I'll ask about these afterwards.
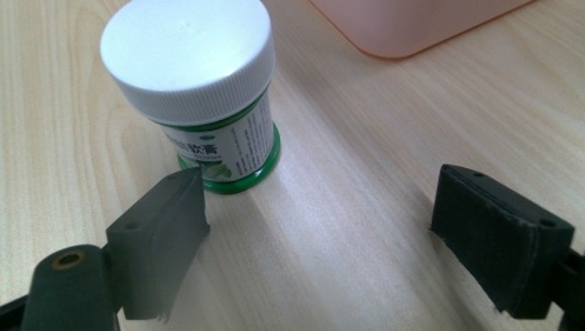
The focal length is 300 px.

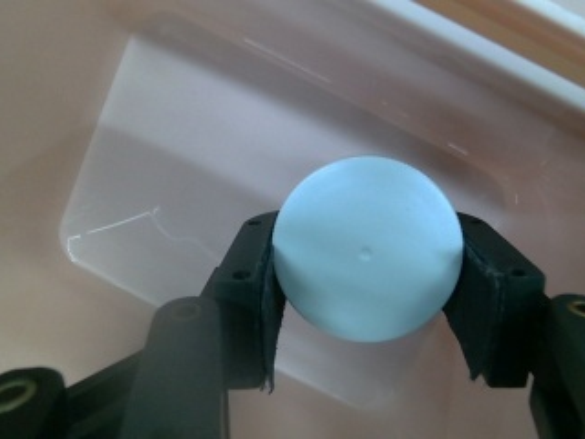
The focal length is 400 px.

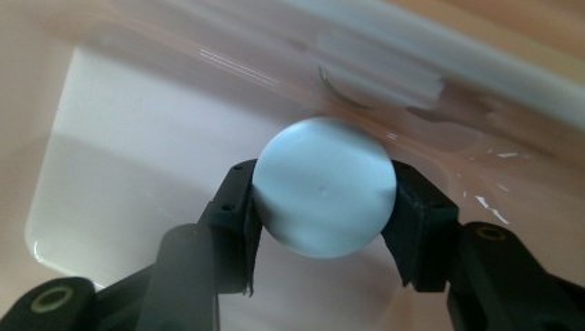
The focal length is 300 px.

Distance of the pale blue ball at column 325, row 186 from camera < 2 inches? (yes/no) No.
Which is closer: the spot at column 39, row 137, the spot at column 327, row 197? The spot at column 327, row 197.
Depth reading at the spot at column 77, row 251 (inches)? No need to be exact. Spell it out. Seven inches.
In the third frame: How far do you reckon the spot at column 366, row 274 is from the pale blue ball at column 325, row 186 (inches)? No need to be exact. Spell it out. Four inches.
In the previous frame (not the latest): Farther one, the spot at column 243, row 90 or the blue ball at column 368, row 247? The spot at column 243, row 90.
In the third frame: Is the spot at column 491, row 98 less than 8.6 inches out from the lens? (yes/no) Yes.
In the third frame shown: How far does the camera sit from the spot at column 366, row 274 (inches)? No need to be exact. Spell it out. Six inches.
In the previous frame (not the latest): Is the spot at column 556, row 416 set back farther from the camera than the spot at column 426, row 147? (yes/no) No.
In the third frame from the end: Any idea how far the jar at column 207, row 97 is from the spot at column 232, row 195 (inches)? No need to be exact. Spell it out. Two inches.
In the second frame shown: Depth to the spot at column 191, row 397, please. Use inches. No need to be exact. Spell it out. Two inches.
